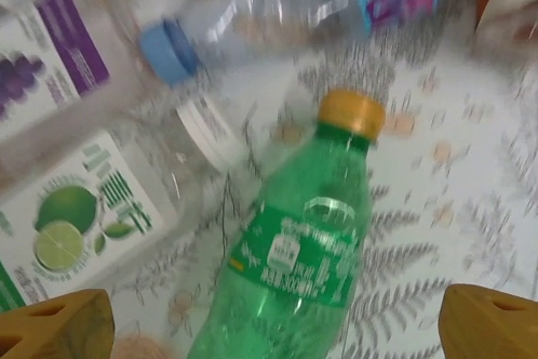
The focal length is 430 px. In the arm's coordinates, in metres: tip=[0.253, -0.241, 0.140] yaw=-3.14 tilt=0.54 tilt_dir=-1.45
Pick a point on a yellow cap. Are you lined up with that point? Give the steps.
Yellow cap: pixel (352, 112)
Going straight down, the gripper lands at: (290, 257)
Offset right in the picture ≈ 0.027 m
Offset up in the picture ≈ 0.059 m
Picture right, in the arm's axes = (cos(yaw), sin(yaw)) = (cos(-3.14), sin(-3.14)) = (-1.000, -0.002)
Picture up, in the arm's axes = (-sin(yaw), cos(yaw)) = (0.002, -1.000)
Move = offset right · picture right + offset up · picture up = 0.027 · (-1.000, -0.002) + 0.059 · (0.002, -1.000) = (-0.027, -0.059) m
New position = tip + move = (0.253, -0.241) + (-0.027, -0.059) = (0.226, -0.300) m
Distance to move = √((-0.027)² + (-0.059)²) = 0.065 m
Lined up (within 0.02 m)? 0.065 ≥ 0.02, so no
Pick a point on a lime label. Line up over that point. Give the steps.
Lime label: pixel (56, 236)
Going straight down, the gripper lands at: (290, 257)
Offset right in the picture ≈ -0.107 m
Offset up in the picture ≈ 0.007 m
Picture right, in the arm's axes = (cos(yaw), sin(yaw)) = (cos(-3.14), sin(-3.14)) = (-1.000, -0.002)
Picture up, in the arm's axes = (-sin(yaw), cos(yaw)) = (0.002, -1.000)
Move = offset right · picture right + offset up · picture up = -0.107 · (-1.000, -0.002) + 0.007 · (0.002, -1.000) = (0.107, -0.007) m
New position = tip + move = (0.253, -0.241) + (0.107, -0.007) = (0.360, -0.248) m
Distance to move = √(0.107² + (-0.007)²) = 0.107 m
Already lined up (within 0.02 m)? 0.107 ≥ 0.02, so no
